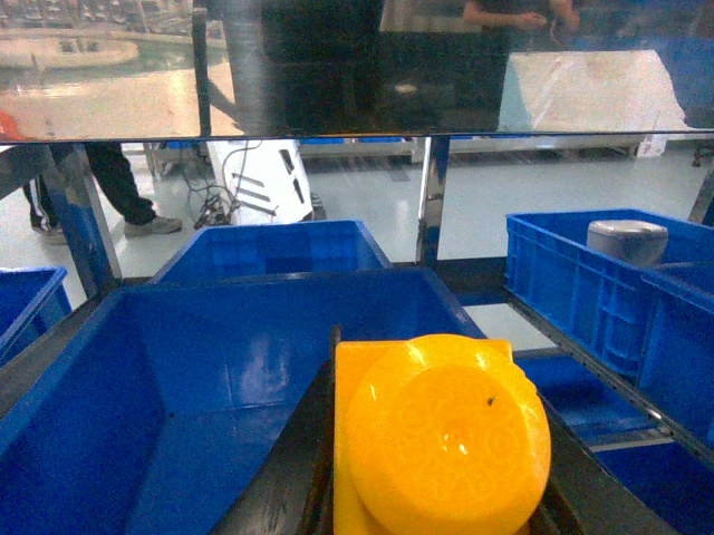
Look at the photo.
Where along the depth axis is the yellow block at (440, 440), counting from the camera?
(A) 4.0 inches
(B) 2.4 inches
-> (B) 2.4 inches
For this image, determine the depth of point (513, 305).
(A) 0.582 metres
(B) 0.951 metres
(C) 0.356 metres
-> (B) 0.951 metres
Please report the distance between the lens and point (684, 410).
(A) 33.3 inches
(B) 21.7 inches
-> (B) 21.7 inches
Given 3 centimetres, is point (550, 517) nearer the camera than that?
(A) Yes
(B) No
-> (B) No
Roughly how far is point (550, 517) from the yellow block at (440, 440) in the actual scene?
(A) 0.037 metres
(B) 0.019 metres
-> (B) 0.019 metres
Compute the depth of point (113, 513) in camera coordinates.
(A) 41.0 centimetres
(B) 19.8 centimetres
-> (A) 41.0 centimetres
